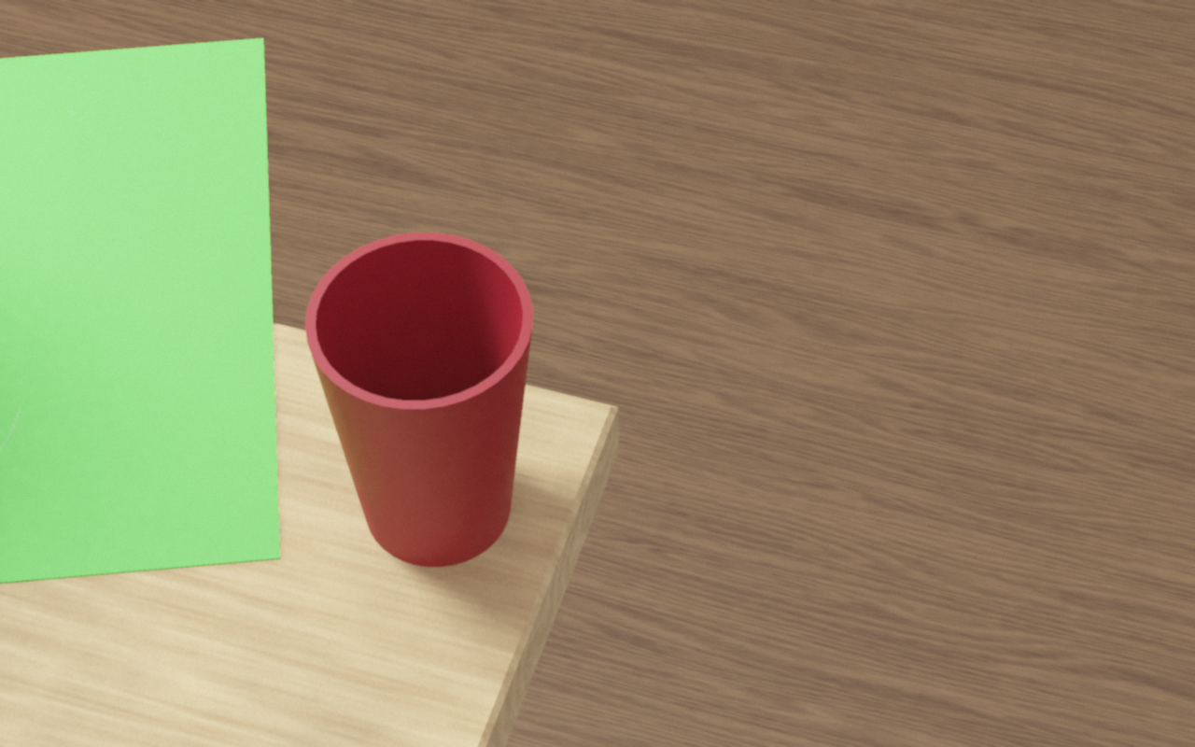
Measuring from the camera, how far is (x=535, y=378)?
1710mm

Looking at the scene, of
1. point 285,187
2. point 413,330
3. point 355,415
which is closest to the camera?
point 355,415

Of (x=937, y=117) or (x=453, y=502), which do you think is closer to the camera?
(x=453, y=502)

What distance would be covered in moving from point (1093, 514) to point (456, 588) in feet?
2.82

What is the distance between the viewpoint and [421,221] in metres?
1.79

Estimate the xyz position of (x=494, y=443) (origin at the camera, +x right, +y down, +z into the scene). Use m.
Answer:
(-0.031, 0.021, 0.811)

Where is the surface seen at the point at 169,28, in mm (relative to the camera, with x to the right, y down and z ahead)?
(-300, -242, 1905)

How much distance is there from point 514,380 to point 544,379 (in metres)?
0.92

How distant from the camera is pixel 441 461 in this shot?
80.3 cm

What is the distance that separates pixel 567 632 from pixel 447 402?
0.83 meters

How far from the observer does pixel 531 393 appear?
2.955 ft

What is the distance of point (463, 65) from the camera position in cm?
188.0

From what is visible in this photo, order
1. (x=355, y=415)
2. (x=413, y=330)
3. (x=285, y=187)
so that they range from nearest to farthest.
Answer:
(x=355, y=415) → (x=413, y=330) → (x=285, y=187)

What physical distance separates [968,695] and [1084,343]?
0.28m

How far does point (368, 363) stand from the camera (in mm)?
842

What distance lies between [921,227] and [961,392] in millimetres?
138

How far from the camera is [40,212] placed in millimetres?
951

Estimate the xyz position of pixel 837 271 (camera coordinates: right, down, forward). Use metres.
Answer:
(0.156, -0.066, 1.762)

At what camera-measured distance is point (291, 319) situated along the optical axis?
1.74 m

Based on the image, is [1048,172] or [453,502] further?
[1048,172]

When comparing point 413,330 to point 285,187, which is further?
point 285,187

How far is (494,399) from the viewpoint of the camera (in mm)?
789

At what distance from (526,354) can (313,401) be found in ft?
0.42
